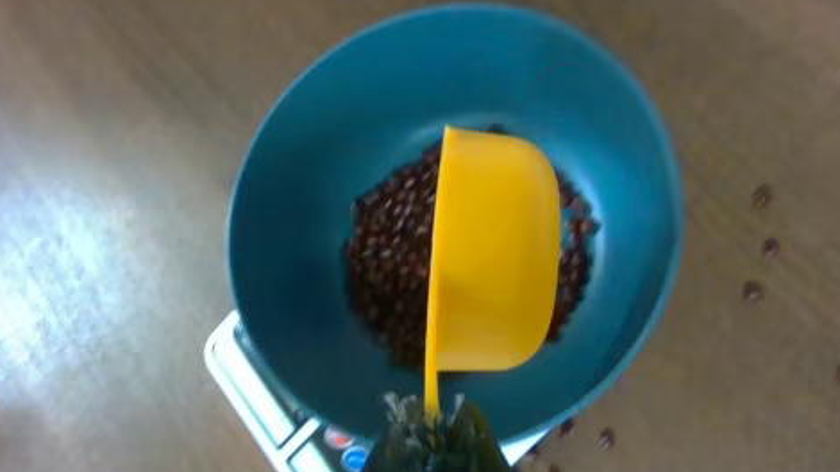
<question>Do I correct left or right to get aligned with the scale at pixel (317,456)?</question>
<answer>Easy: left.</answer>
